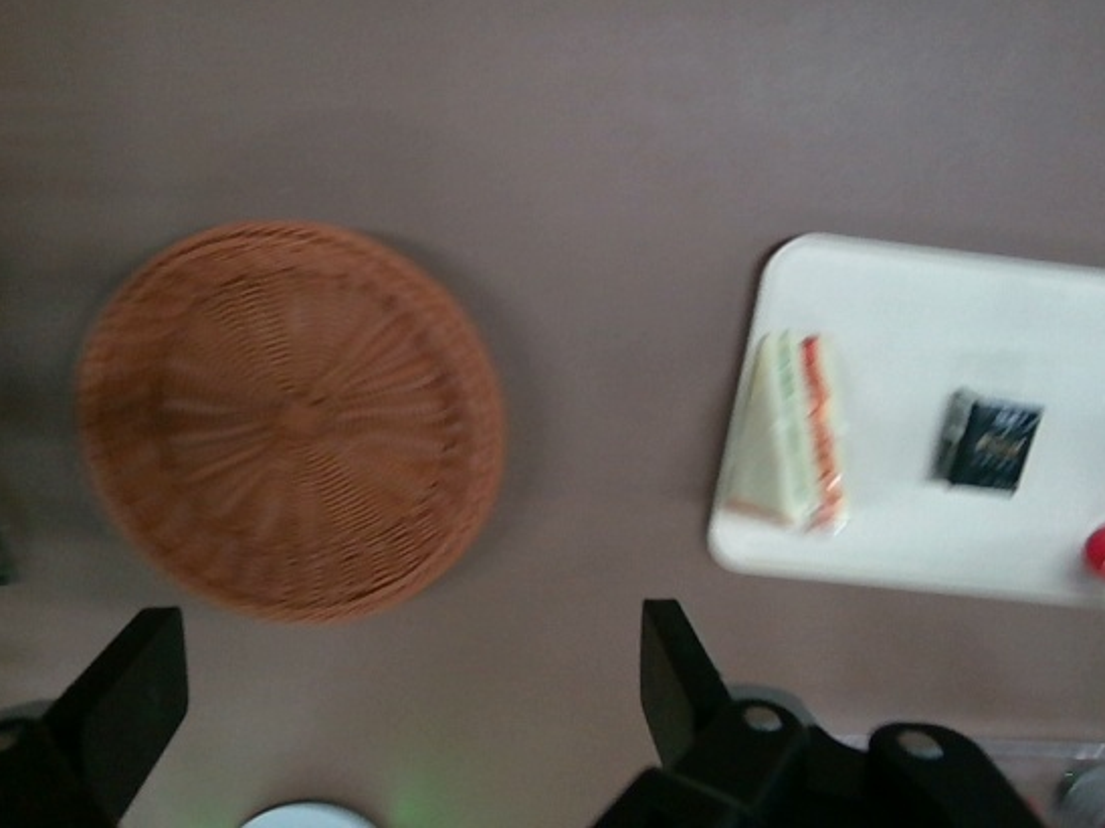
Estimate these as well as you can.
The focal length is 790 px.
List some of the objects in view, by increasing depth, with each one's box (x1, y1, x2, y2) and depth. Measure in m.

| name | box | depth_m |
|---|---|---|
| brown wicker basket | [79, 222, 505, 620] | 0.578 |
| small black box | [937, 390, 1042, 493] | 0.581 |
| sandwich | [727, 331, 846, 529] | 0.592 |

